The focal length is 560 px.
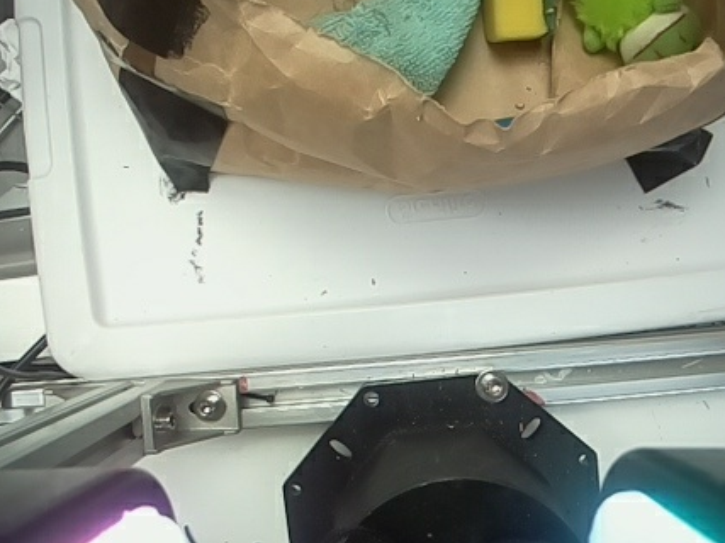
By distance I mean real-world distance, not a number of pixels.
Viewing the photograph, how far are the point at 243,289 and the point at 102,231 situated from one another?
0.270ft

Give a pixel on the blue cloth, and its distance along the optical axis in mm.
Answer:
[421,16], 251 mm

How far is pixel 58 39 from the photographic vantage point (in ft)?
0.989

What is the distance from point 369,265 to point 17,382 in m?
0.213

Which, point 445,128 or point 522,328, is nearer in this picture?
point 445,128

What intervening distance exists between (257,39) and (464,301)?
0.533 ft

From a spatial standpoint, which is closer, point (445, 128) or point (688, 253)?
point (445, 128)

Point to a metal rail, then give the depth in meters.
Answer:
(566,375), 0.277 meters

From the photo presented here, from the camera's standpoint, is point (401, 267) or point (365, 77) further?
point (401, 267)

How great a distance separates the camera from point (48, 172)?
29.8 cm

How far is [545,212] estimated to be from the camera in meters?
0.284

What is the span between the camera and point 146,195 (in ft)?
0.972

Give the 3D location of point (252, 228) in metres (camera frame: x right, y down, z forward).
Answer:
(-0.057, -0.022, 0.292)

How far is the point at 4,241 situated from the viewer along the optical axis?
329 mm

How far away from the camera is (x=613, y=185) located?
0.283 m

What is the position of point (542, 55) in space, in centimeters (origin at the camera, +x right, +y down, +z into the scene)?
(9.1, -10.9, 28.4)

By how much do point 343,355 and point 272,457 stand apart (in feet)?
0.220

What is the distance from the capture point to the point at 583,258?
28.1cm

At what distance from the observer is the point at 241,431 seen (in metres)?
0.293
